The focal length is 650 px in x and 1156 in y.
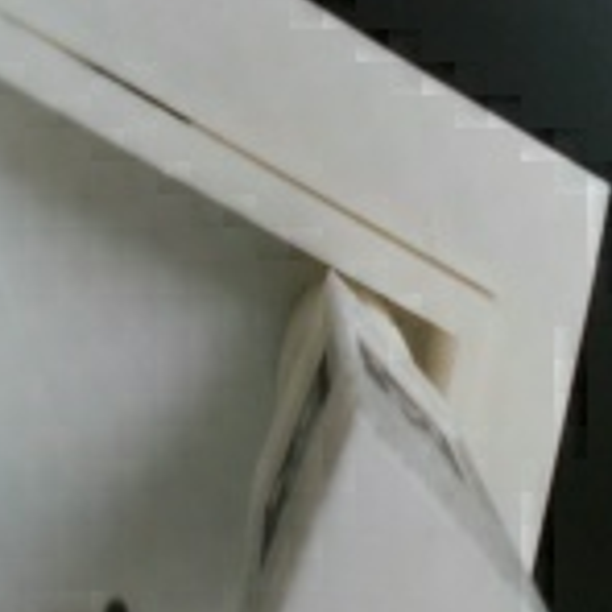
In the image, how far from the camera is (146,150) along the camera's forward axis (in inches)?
5.27

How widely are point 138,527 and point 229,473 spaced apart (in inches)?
0.94

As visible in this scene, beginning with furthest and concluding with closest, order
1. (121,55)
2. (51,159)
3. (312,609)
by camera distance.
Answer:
(51,159)
(121,55)
(312,609)

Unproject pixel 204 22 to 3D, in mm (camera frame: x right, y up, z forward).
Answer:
(-20, 31, 132)

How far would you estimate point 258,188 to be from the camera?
13.5 centimetres

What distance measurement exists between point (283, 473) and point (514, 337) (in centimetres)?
5.9

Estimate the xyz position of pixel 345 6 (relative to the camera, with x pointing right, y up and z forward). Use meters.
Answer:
(0.010, 0.041, 0.160)

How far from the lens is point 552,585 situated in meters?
0.175

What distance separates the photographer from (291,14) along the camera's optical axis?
0.132 metres

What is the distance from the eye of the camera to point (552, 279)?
13.8cm

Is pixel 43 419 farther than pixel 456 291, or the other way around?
pixel 43 419

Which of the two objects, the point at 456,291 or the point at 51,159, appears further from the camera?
the point at 51,159

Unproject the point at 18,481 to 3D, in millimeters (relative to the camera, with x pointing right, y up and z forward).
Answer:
(-70, -24, 168)

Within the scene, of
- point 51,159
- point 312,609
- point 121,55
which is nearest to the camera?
point 312,609

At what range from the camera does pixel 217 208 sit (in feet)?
0.528

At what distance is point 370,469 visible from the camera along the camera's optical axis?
77 millimetres

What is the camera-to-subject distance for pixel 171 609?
17.1cm

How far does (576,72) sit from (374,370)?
3.66 inches

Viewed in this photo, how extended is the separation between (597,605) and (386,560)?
0.125 meters

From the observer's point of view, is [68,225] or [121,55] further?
[68,225]

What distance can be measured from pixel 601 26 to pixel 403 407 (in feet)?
0.321

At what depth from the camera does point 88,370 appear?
16.5cm

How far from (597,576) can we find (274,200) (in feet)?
0.363
